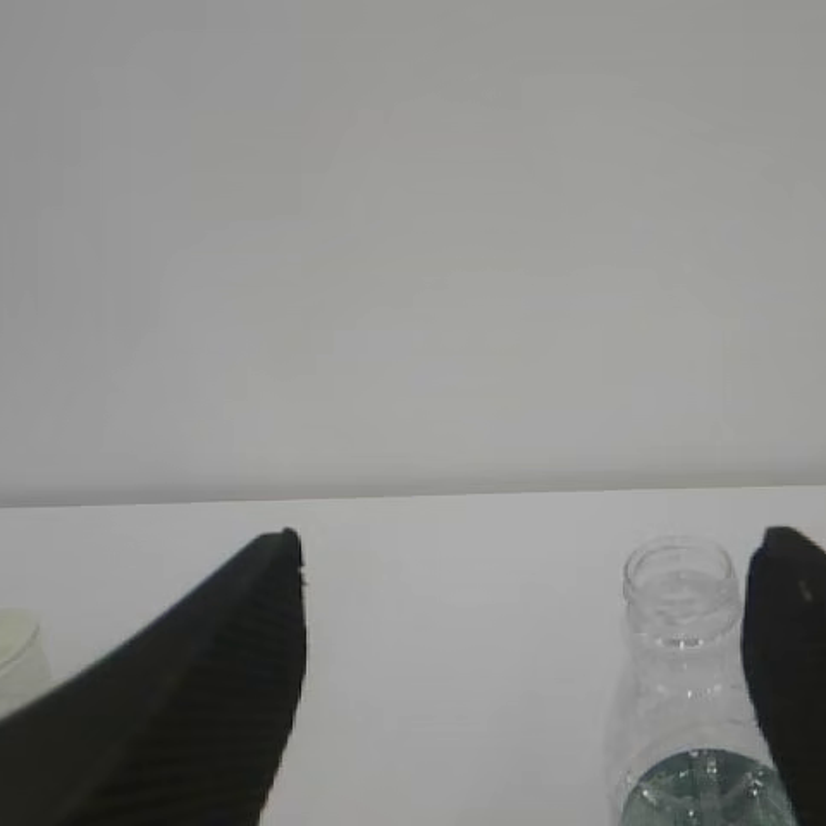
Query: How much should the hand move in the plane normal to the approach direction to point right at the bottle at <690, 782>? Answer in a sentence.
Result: To center the bottle at <690, 782> on the tool axis, the gripper moves 4.7 centimetres to the right and 11.6 centimetres down.
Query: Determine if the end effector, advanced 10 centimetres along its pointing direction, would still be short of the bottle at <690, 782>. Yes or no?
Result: No.
